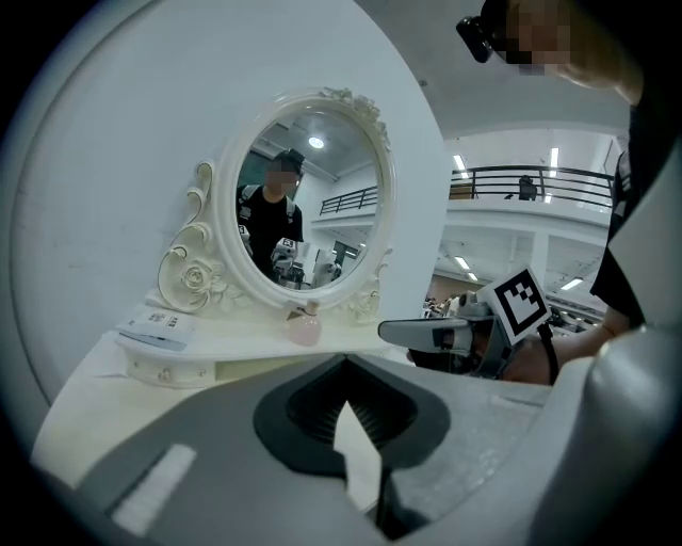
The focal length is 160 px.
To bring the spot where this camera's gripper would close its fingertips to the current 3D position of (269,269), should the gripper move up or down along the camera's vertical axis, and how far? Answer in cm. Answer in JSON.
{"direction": "up", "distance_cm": 6.7}

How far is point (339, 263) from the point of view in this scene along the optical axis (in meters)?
0.521

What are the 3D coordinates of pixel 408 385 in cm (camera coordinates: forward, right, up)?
(5.9, 2.8, -4.8)

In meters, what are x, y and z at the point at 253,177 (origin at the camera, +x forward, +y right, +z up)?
(0.307, -0.206, 0.223)

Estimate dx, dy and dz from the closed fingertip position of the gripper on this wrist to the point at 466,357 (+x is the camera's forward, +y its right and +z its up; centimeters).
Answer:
(4.3, 14.0, -4.7)

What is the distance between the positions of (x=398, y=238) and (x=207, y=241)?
617 millimetres

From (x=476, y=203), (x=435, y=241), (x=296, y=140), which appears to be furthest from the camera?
(x=476, y=203)

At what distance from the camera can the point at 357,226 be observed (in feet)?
1.749

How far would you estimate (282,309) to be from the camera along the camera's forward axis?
1.291ft

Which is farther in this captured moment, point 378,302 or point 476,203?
point 476,203

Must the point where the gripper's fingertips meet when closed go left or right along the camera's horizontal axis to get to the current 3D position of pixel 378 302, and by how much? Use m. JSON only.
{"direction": "right", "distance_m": 0.132}

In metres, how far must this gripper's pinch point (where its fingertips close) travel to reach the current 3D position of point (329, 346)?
0.310

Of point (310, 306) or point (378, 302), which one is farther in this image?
point (378, 302)

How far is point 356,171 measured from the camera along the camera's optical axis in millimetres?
475

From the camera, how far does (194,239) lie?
0.248 meters

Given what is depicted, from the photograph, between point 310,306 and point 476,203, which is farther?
point 476,203

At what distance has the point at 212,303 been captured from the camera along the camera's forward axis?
29.4 cm

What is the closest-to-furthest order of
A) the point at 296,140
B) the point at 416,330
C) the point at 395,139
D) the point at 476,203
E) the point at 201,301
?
the point at 416,330
the point at 201,301
the point at 296,140
the point at 395,139
the point at 476,203

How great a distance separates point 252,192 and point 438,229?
1.033m

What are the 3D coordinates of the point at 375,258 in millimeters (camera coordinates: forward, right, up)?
(558, 115, 57)

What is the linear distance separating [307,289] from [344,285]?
121 mm

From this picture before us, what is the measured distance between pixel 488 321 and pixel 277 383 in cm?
19.5

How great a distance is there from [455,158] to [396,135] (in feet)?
15.822

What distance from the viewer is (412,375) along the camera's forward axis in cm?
6.7

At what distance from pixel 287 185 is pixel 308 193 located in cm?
6.4

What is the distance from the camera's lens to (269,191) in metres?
0.343

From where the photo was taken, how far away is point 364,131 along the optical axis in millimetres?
437
